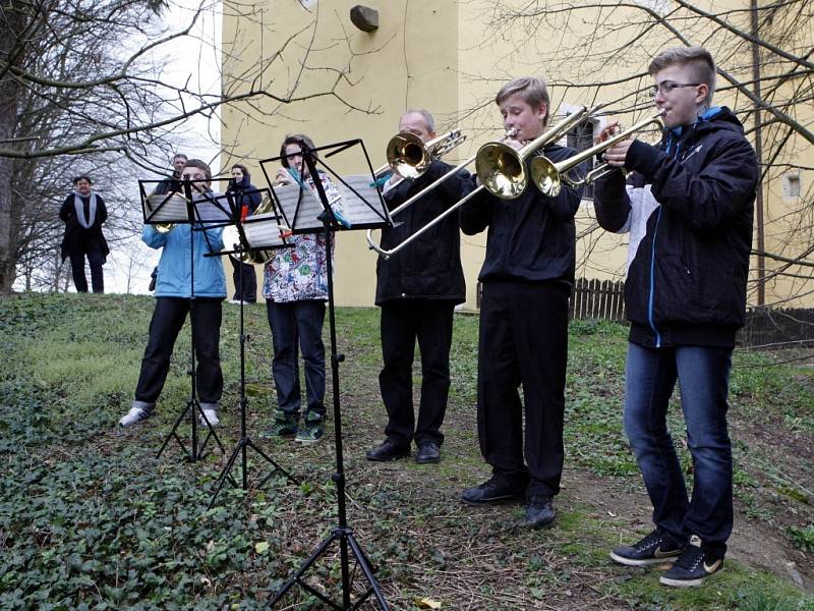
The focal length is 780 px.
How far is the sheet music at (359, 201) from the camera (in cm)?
332.1
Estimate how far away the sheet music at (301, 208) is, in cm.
345.5
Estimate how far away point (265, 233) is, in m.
4.418
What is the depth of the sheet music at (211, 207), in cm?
509.0
